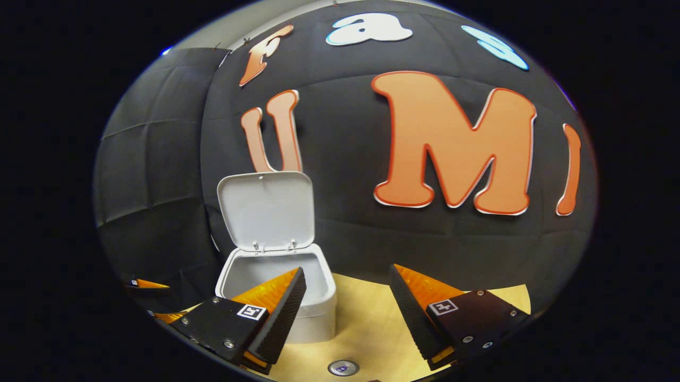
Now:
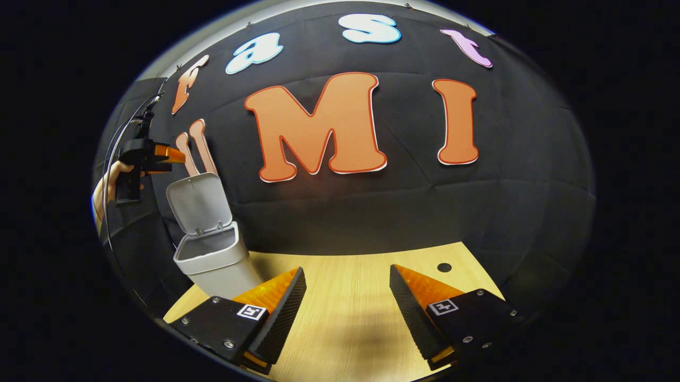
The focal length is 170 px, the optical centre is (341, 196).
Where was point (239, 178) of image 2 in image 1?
[338, 188]
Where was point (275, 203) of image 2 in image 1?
[382, 232]
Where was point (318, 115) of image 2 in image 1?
[481, 132]
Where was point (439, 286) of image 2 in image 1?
on the gripper
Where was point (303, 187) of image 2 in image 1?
[427, 218]
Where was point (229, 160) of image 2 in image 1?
[327, 158]
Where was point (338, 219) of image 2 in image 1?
[449, 262]
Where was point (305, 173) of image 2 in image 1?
[440, 203]
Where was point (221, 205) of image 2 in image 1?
[303, 220]
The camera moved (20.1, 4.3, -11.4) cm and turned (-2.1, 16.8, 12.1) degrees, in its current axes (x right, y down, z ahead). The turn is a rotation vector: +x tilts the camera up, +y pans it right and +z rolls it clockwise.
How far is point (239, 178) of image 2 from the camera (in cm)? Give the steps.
In image 1: (338, 188)
Lens distortion: too large to triangulate
Depth ≈ 46.5 cm
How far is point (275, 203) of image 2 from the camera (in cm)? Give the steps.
In image 1: (382, 232)
Lens distortion: too large to triangulate
Depth ≈ 50.0 cm
